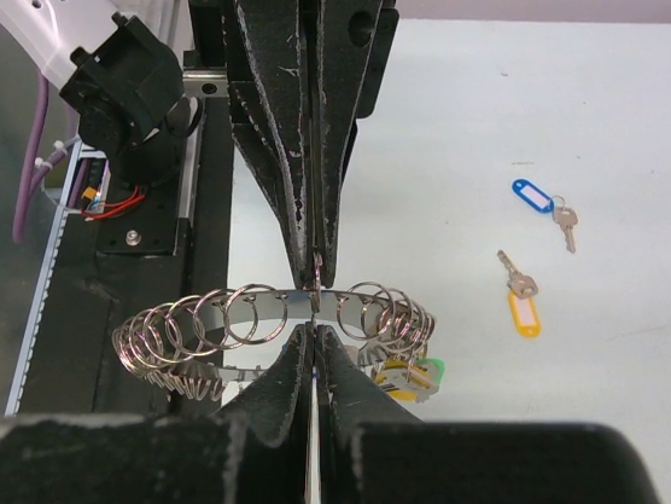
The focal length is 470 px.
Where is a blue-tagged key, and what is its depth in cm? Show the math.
Location: (524, 187)
Edge pixels: (515, 182), (552, 211)
Apparent span = √((552 − 515)² + (211 − 182)²) = 47 px
Physical span ≈ 4.8 cm
Depth = focal length × physical span / apparent span = 470 × 4.8 / 47 = 48.0 cm
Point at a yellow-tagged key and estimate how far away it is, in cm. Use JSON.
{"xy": [524, 311], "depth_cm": 43.0}
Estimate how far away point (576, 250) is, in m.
0.461
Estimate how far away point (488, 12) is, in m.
0.640
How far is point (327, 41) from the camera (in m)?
0.136
